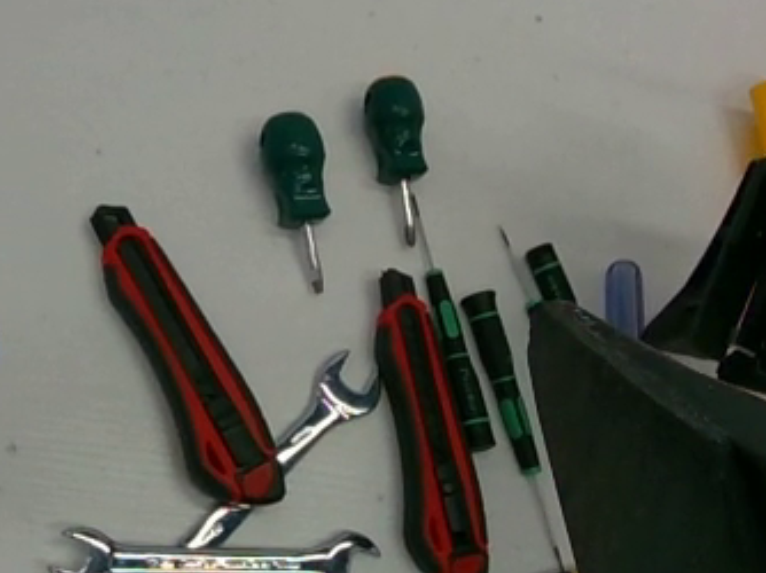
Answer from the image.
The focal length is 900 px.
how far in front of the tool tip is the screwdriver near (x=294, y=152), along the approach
23.6cm

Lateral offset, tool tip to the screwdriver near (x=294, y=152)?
right 0.7cm

